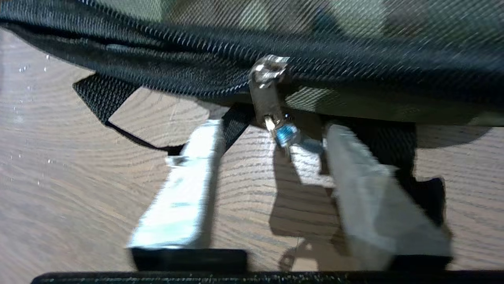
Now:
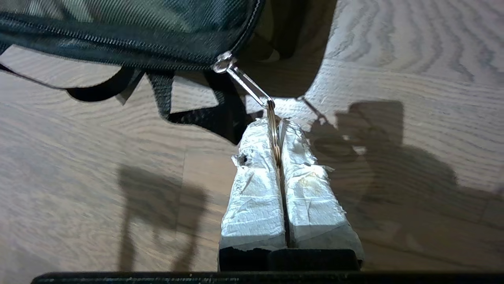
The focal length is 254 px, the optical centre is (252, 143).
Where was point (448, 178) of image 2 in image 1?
out of view
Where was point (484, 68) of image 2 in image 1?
out of view
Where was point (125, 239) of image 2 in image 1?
out of view
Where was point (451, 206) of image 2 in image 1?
out of view
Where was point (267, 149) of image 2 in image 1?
moved
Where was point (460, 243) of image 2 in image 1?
out of view
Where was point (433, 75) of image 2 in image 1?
out of view
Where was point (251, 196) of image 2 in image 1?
moved
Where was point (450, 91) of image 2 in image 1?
out of view
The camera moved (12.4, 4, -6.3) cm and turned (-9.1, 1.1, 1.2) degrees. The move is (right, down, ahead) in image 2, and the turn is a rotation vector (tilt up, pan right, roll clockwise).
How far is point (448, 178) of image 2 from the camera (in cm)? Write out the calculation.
Match in image 1: out of view, so can't triangulate
Depth by eye ~ 25.0 cm
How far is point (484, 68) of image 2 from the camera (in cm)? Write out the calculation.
Match in image 1: out of view, so can't triangulate
Depth by eye ~ 22.6 cm
